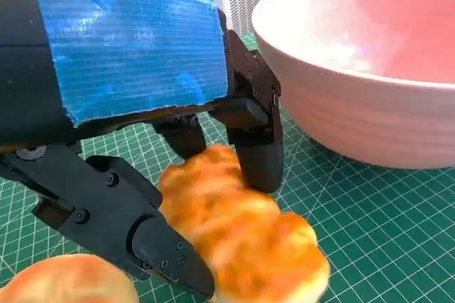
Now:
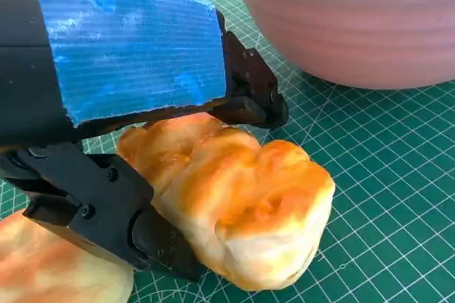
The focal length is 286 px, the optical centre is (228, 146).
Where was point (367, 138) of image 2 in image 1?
[373, 209]
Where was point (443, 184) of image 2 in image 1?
[445, 264]
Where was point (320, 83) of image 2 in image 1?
[328, 151]
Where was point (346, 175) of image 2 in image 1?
[353, 246]
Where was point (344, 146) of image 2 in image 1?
[352, 216]
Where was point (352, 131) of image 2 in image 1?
[359, 202]
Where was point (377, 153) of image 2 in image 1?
[383, 226]
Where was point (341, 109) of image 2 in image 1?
[348, 178]
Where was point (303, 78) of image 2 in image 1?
[312, 143]
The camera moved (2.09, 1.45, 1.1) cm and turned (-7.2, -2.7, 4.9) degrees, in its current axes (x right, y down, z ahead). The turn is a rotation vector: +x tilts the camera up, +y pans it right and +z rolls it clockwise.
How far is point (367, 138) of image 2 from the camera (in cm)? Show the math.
Same point in image 1: (373, 209)
Lens distortion: small
Without the rotation = (373, 209) rotated by (7.2, 2.7, -4.9) degrees = (391, 160)
Shift in x = 391 - 367 = 24 px
Pixels from centre = 391 - 228 = 163 px
Depth = (focal length · move right - pixels from centre · move ahead) / shift = (286 · 2.09 - 163 · 1.1) / 24 = (597.74 - 179.3) / 24 = 418.44 / 24 = 17.4 cm
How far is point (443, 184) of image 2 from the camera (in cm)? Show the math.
Same point in image 1: (445, 264)
Lens distortion: small
Without the rotation = (445, 264) rotated by (7.2, 2.7, -4.9) degrees = (466, 208)
Shift in y = 208 - 184 = 24 px
Pixels from centre = 208 - 146 = 62 px
Depth = (focal length · move down - pixels from centre · move ahead) / shift = (286 · 1.45 - 62 · 1.1) / 24 = (414.7 - 68.2) / 24 = 346.5 / 24 = 14.4 cm
